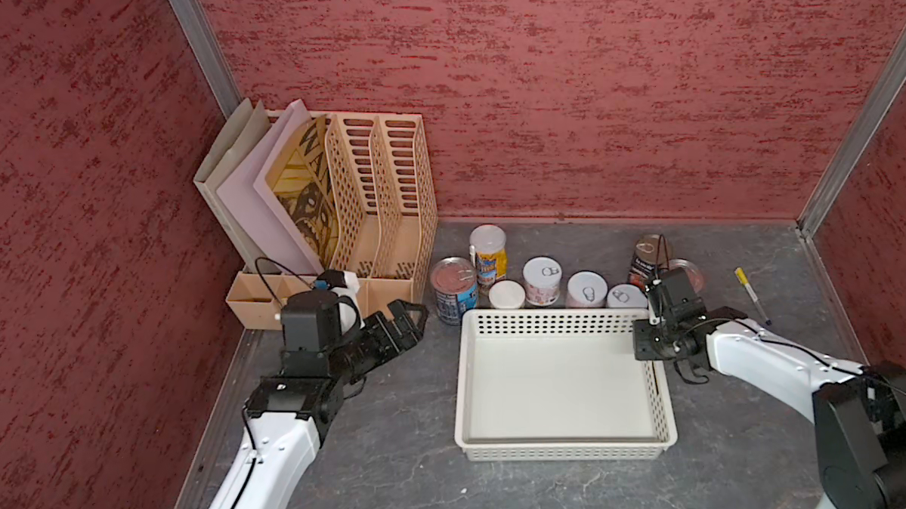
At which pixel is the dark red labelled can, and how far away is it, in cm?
(650, 250), 104.8 cm
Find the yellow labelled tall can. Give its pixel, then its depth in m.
(487, 241), 1.011 m
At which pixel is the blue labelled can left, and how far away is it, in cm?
(453, 280), 99.0 cm
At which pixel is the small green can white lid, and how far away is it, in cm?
(623, 296), 103.0 cm
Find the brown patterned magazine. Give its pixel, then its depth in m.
(299, 180), 0.990 m
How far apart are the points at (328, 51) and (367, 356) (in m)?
0.57
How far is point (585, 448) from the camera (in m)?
0.85
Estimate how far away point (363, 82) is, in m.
1.00
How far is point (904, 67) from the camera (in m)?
0.95
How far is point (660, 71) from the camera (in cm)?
98.3
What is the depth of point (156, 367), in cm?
83.8
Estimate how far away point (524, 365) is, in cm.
100.6
